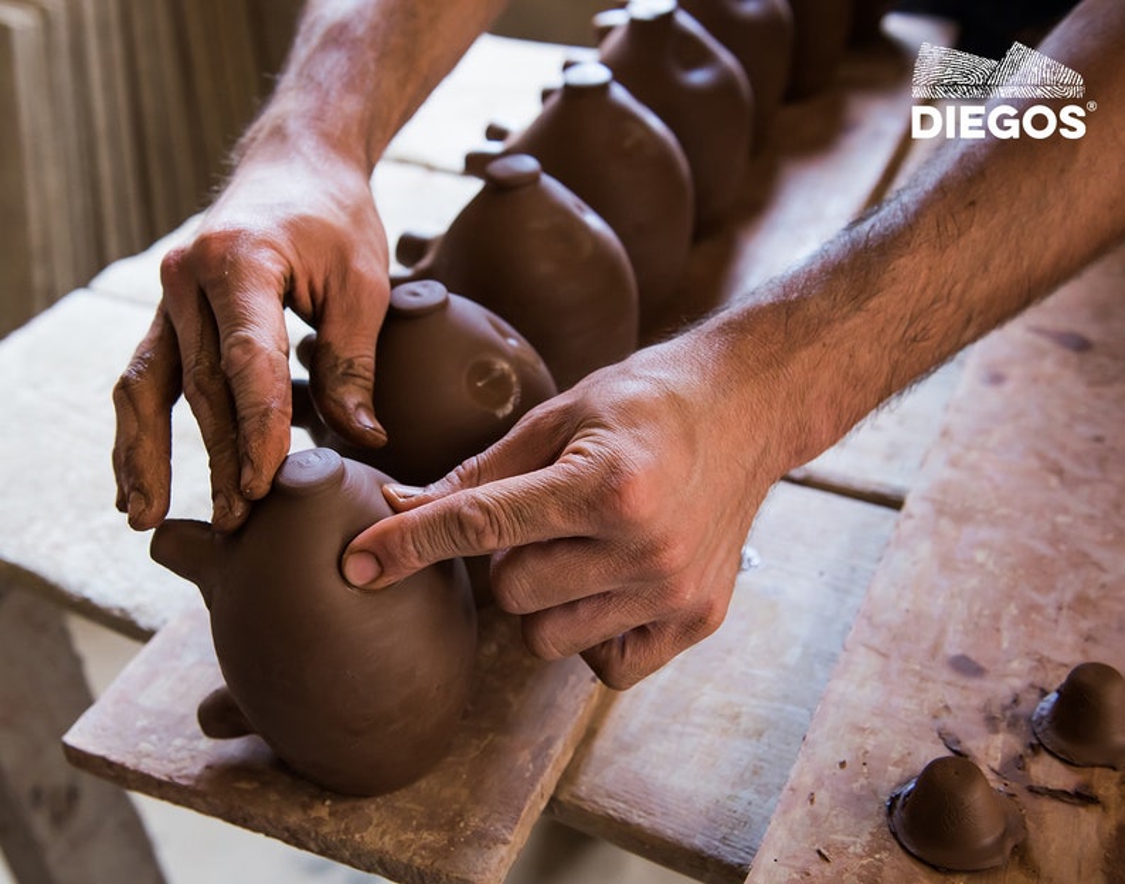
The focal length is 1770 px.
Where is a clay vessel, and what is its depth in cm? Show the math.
Location: (328, 633)
Endpoints: (251, 512), (418, 775)
Span in pixels = sqrt((418 - 251)^2 + (775 - 512)^2) = 312 px
Physical span ≈ 11.0 cm
Depth = focal length * physical span / span in pixels = 1770 * 11.0 / 312 = 62.4 cm
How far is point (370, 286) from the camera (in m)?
0.692
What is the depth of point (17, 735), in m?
0.909
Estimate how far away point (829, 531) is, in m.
0.797
